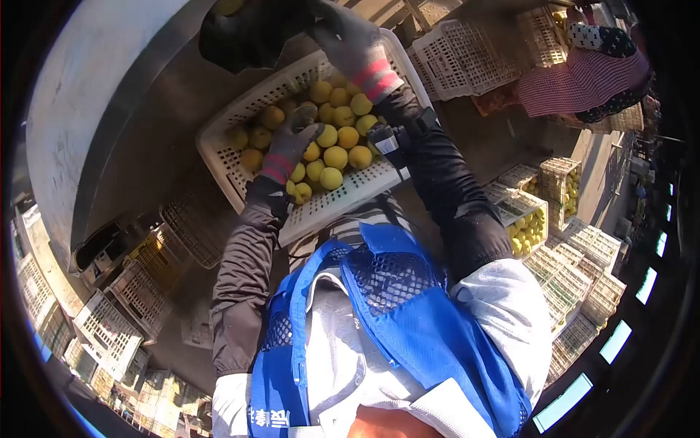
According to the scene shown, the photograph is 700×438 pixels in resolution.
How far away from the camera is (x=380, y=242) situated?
0.275 m

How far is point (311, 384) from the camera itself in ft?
0.524

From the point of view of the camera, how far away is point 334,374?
6.56 inches

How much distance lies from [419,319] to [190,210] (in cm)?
96.8

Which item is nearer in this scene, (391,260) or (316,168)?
(391,260)

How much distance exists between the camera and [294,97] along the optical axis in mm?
624

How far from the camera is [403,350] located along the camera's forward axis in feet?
0.536

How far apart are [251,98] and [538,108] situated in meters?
1.143

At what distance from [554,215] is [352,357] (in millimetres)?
1813

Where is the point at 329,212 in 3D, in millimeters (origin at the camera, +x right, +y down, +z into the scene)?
(-60, 5, 549)

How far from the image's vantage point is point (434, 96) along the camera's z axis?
101.1 cm

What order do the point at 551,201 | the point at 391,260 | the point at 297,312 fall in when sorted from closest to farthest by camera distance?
the point at 297,312
the point at 391,260
the point at 551,201

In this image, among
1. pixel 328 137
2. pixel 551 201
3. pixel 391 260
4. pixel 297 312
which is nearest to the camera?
pixel 297 312

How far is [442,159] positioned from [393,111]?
0.325 feet

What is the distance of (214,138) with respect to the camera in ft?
1.576

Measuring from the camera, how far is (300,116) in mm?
405

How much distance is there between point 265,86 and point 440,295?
1.664 ft

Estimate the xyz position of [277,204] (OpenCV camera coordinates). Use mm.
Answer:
(-130, -9, 371)

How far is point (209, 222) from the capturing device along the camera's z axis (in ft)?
2.615

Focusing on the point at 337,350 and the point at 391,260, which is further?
the point at 391,260

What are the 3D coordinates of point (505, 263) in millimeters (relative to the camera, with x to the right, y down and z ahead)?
(176, 61, 210)

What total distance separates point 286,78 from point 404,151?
344 millimetres

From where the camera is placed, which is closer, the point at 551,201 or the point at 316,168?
the point at 316,168
